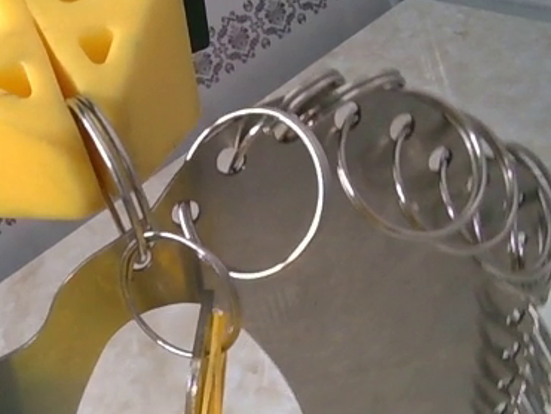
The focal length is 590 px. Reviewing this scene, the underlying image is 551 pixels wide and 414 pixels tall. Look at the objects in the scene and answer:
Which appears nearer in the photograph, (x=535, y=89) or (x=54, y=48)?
(x=54, y=48)

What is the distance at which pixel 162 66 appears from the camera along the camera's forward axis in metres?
0.089

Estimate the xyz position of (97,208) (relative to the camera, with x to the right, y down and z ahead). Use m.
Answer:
(-0.026, 0.000, 0.083)

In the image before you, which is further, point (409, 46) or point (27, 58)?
point (409, 46)

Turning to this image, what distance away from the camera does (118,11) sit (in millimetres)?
82

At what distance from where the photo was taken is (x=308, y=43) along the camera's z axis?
2.735ft

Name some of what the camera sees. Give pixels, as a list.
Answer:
- keyring [320, 199]
- small silver ring [170, 293]

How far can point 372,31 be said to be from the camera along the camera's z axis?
0.790 meters

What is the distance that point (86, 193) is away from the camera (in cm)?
8.0

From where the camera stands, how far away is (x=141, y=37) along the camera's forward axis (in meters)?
0.082

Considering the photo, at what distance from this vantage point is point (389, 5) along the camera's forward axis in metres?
0.868

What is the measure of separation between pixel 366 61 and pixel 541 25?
188mm

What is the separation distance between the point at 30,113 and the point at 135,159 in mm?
17

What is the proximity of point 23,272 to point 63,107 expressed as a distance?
2.316 ft

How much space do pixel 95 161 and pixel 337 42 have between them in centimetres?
81.7

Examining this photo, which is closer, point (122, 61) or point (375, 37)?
point (122, 61)

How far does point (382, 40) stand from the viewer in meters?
0.757

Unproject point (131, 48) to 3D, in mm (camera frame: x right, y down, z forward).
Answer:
(-20, -22, 81)
